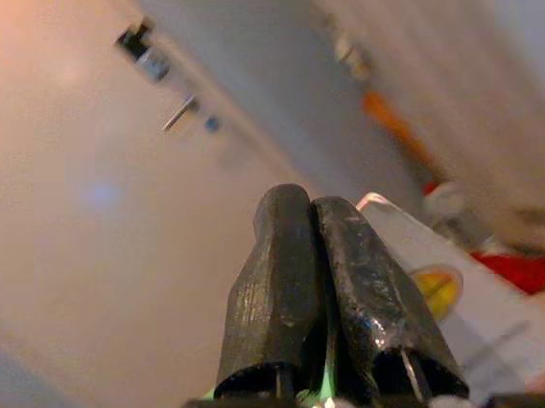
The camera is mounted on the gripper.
Input: Range to the spot at pixel [323, 199]? Use meters. A rough figure will do. Answer in a sentence.
Output: The spot at pixel [323, 199] is at a depth of 0.09 m.
Input: From the spot at pixel [395, 80], how far is the spot at pixel [531, 212]? Use meters. A rough figure will do. Answer in a sentence.
Output: In the real scene, the spot at pixel [395, 80] and the spot at pixel [531, 212] are separated by 0.40 m, point to point.
Input: How far into the scene is the spot at pixel [128, 35], counting from the camera? Use meters. A rough figure will do. Answer in a sentence.
Output: The scene depth at the spot at pixel [128, 35] is 1.06 m.
Input: Measure how far the spot at pixel [323, 199] and the spot at pixel [538, 229] are from each other. Use meters. A rough figure will do. Answer in a sentence.
Output: A straight line from the spot at pixel [323, 199] to the spot at pixel [538, 229] would be 0.92 m long.
Input: between the spot at pixel [352, 230] and the spot at pixel [531, 212] which is further from camera
Answer in a sentence.
Output: As for the spot at pixel [352, 230] and the spot at pixel [531, 212], the farther away is the spot at pixel [531, 212].
Input: Tell me the distance from the viewpoint to the spot at pixel [395, 80]. Use meters. A rough figure will do. Answer in a sentence.
Output: The spot at pixel [395, 80] lies at roughly 0.85 m from the camera.
Input: Say the depth of the spot at pixel [352, 291]. Use meters. A rough figure will do. Answer in a sentence.
Output: The spot at pixel [352, 291] appears at a camera distance of 0.06 m.
Input: How far does the spot at pixel [538, 229] lie from the point of view of this shot? Use meters. A rough figure will do. Answer in a sentence.
Output: From where the picture was taken, the spot at pixel [538, 229] is about 0.81 m away.
